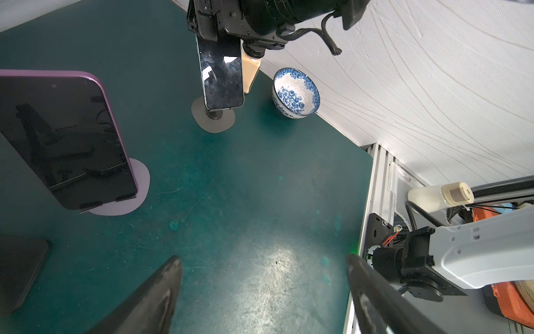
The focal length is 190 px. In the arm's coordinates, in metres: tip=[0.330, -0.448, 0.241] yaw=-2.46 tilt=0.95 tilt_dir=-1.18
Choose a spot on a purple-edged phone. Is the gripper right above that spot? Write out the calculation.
Purple-edged phone: at (58, 127)
Going straight down, the gripper lands at: (207, 259)
Gap right in the image ≈ -0.148 m
Gap up in the image ≈ 0.097 m
Image right, in the arm's axes = (cos(yaw), sin(yaw)) = (cos(-2.46), sin(-2.46)) = (-0.777, -0.630)
Image up, in the arm's axes = (-sin(yaw), cos(yaw)) = (0.630, -0.777)
Move = gap right · image right + gap up · image up = -0.148 · (-0.777, -0.630) + 0.097 · (0.630, -0.777) = (0.176, 0.018) m
Goal = tip + move = (0.330, -0.448) + (0.176, 0.018) = (0.506, -0.430) m
Length of the move = √(0.176² + 0.018²) = 0.177 m
Lined up (within 0.02 m)? 0.177 ≥ 0.02, so no
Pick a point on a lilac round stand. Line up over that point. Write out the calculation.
Lilac round stand: at (121, 208)
Going straight down, the gripper lands at: (207, 259)
Gap right in the image ≈ -0.127 m
Gap up in the image ≈ 0.064 m
Image right, in the arm's axes = (cos(yaw), sin(yaw)) = (cos(-2.46), sin(-2.46)) = (-0.777, -0.630)
Image up, in the arm's axes = (-sin(yaw), cos(yaw)) = (0.630, -0.777)
Move = gap right · image right + gap up · image up = -0.127 · (-0.777, -0.630) + 0.064 · (0.630, -0.777) = (0.139, 0.030) m
Goal = tip + move = (0.330, -0.448) + (0.139, 0.030) = (0.469, -0.418) m
Length of the move = √(0.139² + 0.030²) = 0.142 m
Lined up to begin with (within 0.02 m)? 0.142 ≥ 0.02, so no
